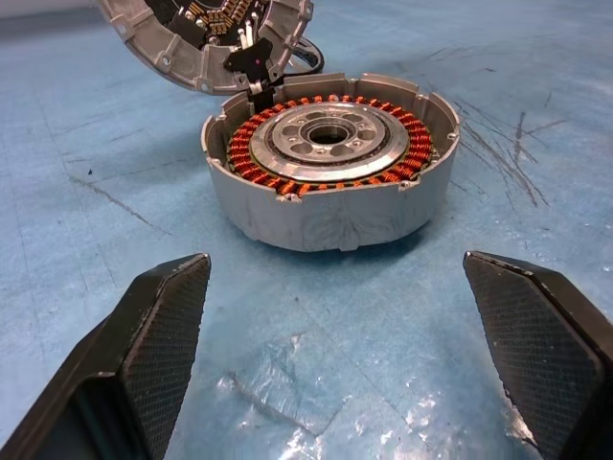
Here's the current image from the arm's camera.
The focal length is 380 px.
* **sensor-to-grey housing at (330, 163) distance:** 13.2 centimetres
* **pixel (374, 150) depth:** 13.6 centimetres
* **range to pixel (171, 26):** 15.0 centimetres
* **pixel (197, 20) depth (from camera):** 15.5 centimetres
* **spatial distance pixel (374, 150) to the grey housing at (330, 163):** 1.8 centimetres
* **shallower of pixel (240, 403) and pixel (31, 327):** Pixel (240, 403)
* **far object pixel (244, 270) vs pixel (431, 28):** Pixel (431, 28)
